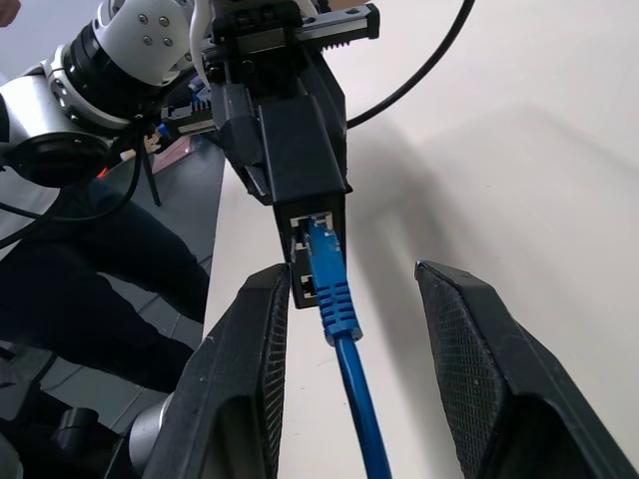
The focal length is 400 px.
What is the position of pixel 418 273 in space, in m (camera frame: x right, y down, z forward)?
(0.026, 0.009, 0.098)

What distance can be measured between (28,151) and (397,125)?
10.13 inches

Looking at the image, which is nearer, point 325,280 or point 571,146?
point 325,280

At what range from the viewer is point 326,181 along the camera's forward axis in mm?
99

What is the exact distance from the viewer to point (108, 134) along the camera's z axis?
26.9cm

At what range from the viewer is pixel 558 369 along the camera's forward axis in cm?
6.1

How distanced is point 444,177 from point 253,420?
0.23 m

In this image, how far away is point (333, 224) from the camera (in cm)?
10.5

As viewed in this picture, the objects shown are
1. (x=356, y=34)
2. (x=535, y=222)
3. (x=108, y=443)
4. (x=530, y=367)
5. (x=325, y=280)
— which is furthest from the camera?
(x=108, y=443)

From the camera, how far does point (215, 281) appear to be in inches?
11.61

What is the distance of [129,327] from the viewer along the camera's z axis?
2.475ft

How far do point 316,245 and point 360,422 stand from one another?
0.145ft

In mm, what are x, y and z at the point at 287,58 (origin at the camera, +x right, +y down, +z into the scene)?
(-10, -66, 144)

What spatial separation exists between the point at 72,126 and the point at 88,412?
1.129 ft

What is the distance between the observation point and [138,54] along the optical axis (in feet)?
0.71

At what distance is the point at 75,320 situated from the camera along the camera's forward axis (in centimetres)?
67.8

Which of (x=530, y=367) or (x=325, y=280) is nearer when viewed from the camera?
(x=530, y=367)
